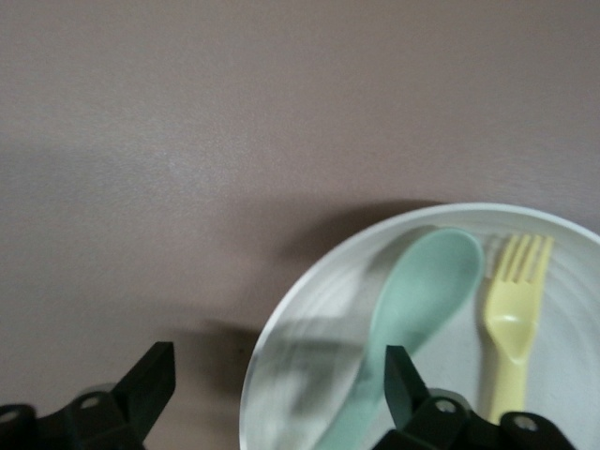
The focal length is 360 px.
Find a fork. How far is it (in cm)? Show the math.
Pixel: (511, 313)
Endpoints: (484, 323), (535, 332)
Span in pixels = sqrt((535 - 484)**2 + (332 - 323)**2) = 52 px
Physical span ~ 2.4 cm
Distance = focal length * physical span / span in pixels = 360 * 2.4 / 52 = 16.6 cm
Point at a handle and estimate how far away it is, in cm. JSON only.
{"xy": [511, 374], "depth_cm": 17.2}
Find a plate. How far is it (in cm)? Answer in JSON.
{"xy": [305, 361], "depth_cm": 17.6}
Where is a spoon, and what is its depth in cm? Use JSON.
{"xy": [436, 276], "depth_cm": 16.4}
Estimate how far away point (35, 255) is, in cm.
17.2
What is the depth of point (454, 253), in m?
0.163
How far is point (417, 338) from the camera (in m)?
0.172
